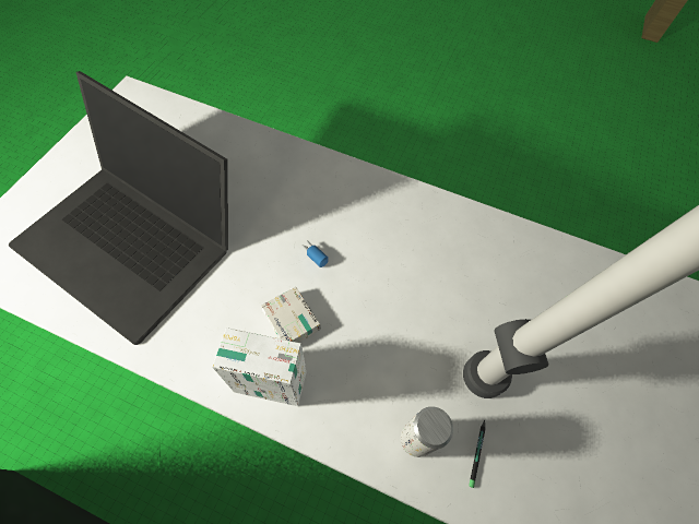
The can at pixel (427,431) has a depth from the camera of 58 cm.
The distance from the box at pixel (261,366) to the pen at pixel (477,455) is 37 cm.
The distance from the camera to the pen at pixel (477,455) comes out to 68 cm.
Relative to the camera, the box at pixel (261,366) sits at a depth of 59 cm.
